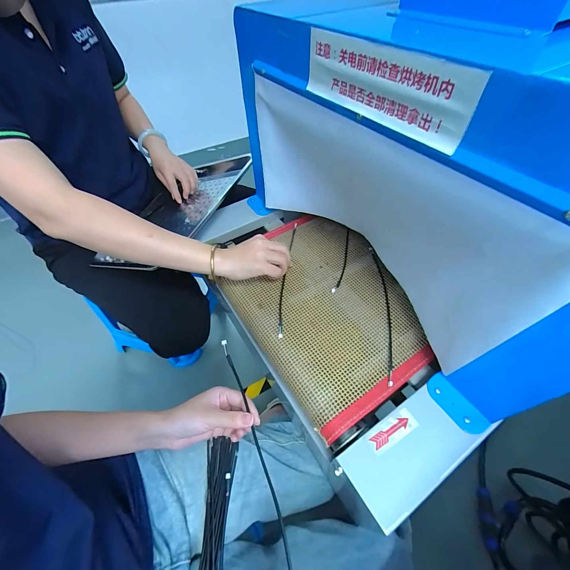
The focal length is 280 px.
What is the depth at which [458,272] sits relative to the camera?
1.079 feet

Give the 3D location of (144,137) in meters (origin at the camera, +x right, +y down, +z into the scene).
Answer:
(-0.377, -0.396, 0.740)

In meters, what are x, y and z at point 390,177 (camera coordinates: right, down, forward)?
(0.130, -0.131, 0.338)

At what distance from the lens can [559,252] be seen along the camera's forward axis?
0.211 metres

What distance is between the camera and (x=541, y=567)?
64.5cm

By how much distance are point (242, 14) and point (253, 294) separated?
0.464m

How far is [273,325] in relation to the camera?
46.7 centimetres

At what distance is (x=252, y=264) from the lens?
1.496ft

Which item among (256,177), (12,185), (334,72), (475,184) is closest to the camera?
(475,184)

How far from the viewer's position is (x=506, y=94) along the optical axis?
0.196 metres

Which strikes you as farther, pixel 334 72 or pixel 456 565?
pixel 456 565

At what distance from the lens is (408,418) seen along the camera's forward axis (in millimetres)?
359

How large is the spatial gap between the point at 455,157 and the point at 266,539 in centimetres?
57.5

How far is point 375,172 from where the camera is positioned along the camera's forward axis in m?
0.357

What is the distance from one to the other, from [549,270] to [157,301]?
2.170 feet

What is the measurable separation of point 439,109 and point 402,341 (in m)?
0.321

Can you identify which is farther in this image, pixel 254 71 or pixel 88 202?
pixel 254 71

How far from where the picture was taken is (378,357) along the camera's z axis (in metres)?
0.424

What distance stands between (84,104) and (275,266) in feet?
1.677

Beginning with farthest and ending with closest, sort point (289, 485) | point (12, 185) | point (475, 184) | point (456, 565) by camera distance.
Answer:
1. point (456, 565)
2. point (289, 485)
3. point (12, 185)
4. point (475, 184)

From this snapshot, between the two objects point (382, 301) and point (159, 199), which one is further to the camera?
point (159, 199)

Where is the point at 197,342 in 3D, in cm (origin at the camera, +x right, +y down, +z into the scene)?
(-20.7, 13.6, 65.4)

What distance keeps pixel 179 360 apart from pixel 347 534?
79.5 cm
